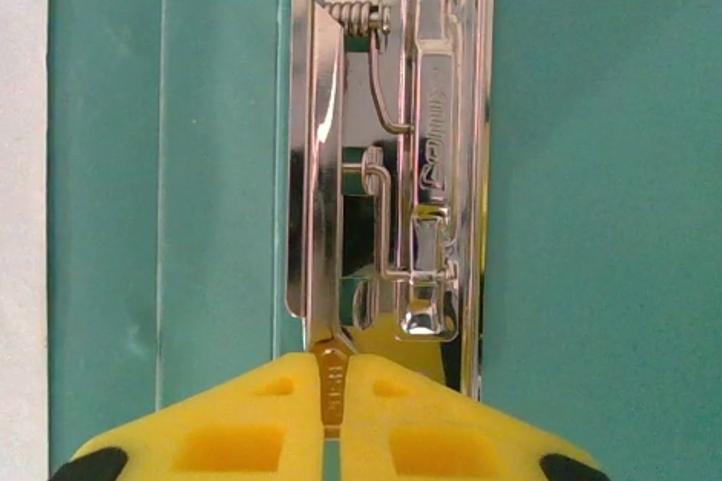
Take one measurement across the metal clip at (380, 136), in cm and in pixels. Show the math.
Actual span ≈ 3.3 cm
Endpoints: (290, 134), (488, 139)
Span in the image = √((488 − 290)² + (139 − 134)²) = 198 px
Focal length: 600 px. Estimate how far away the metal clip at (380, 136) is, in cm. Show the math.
Depth = focal length × actual span / span in the image = 600 × 3.3 / 198 = 10.0 cm
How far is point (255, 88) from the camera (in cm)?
10.2
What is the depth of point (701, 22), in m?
0.102
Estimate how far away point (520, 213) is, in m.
0.102
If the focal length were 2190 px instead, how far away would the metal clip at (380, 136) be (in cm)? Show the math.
Depth = focal length × actual span / span in the image = 2190 × 3.3 / 198 = 36.5 cm
